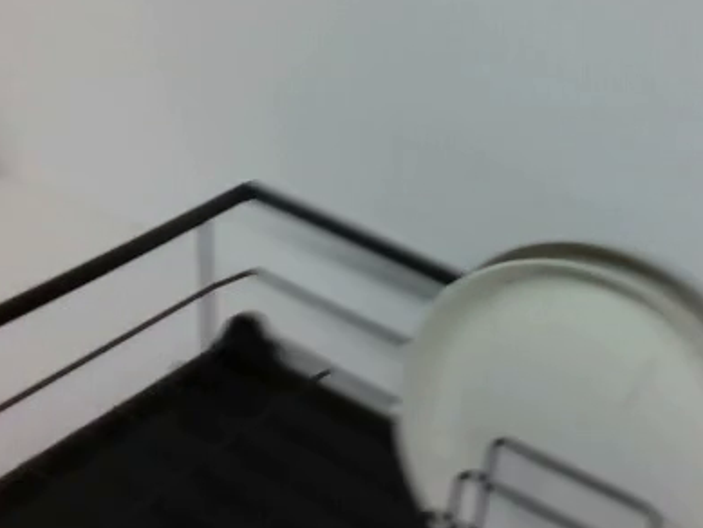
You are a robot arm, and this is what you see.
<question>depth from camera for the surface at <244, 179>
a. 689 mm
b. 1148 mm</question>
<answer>a. 689 mm</answer>
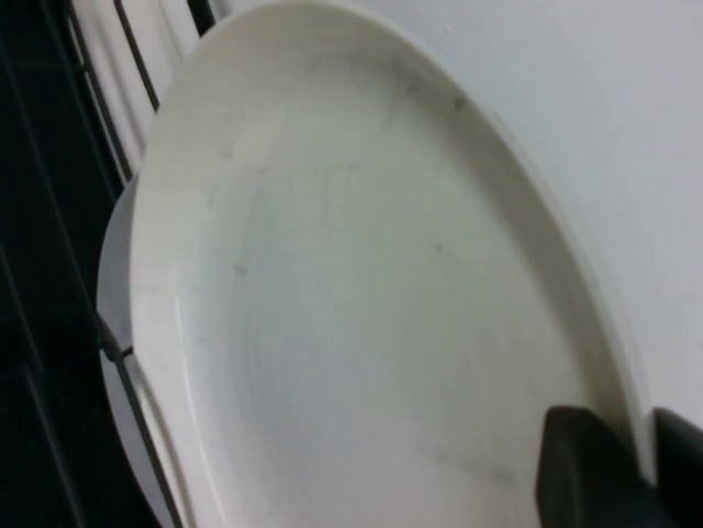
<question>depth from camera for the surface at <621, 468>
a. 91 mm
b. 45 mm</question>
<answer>a. 91 mm</answer>
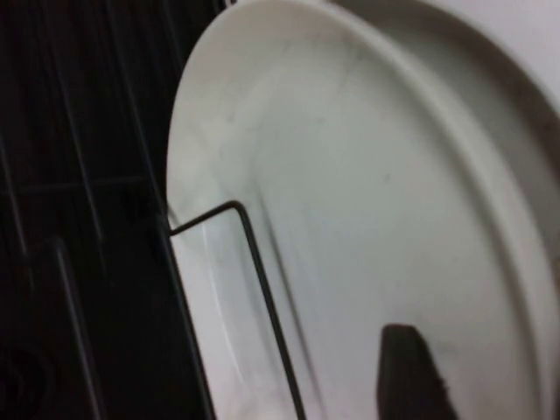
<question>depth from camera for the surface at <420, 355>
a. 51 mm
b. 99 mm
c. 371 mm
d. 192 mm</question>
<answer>b. 99 mm</answer>
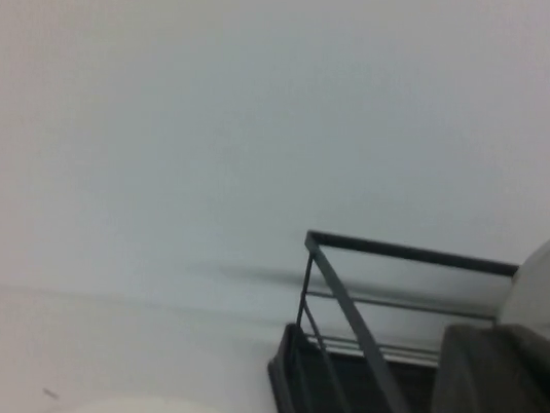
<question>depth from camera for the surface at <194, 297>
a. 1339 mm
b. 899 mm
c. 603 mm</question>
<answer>c. 603 mm</answer>
